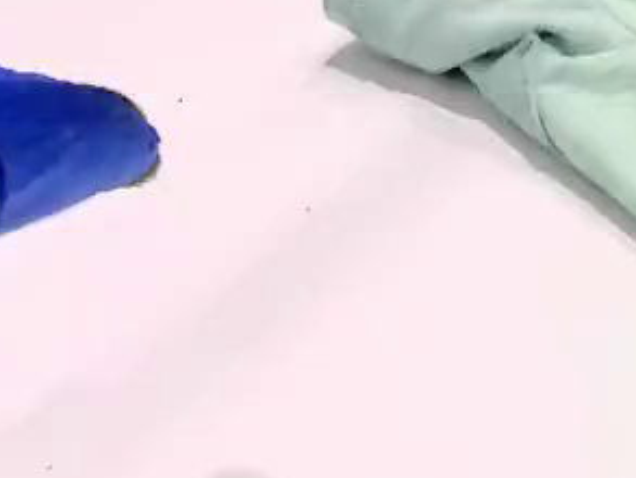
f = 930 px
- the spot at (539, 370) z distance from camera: 13 cm
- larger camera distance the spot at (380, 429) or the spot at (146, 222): the spot at (146, 222)
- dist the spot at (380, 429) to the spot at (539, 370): 2 cm
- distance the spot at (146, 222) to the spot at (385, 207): 6 cm
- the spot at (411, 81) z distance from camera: 23 cm
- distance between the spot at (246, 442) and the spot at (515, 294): 5 cm
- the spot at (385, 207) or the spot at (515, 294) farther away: the spot at (385, 207)
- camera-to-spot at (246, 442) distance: 13 cm
